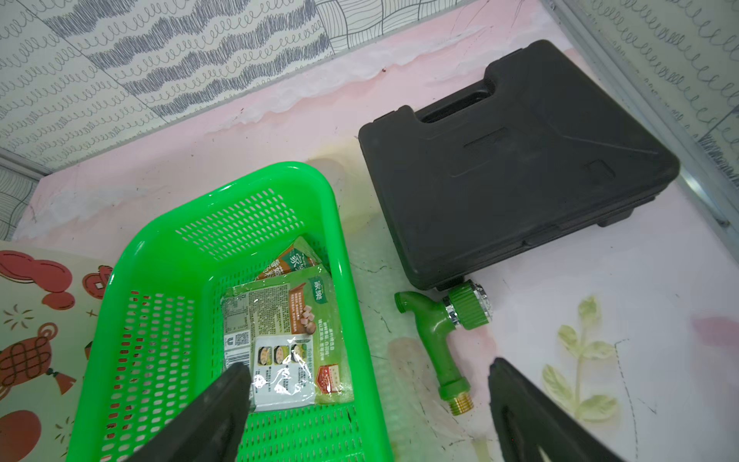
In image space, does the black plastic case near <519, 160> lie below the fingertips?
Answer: No.
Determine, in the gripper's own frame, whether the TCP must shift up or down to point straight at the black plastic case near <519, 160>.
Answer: Up.
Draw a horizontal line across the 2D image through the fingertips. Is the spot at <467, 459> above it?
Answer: No.
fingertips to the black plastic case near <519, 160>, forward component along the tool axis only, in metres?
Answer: 0.174 metres.
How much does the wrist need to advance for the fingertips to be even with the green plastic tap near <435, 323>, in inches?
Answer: 4.6 inches.
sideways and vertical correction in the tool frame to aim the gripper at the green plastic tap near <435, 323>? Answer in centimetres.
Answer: Right: 6.4 centimetres and down: 9.6 centimetres.
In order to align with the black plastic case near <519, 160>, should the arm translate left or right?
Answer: Right.
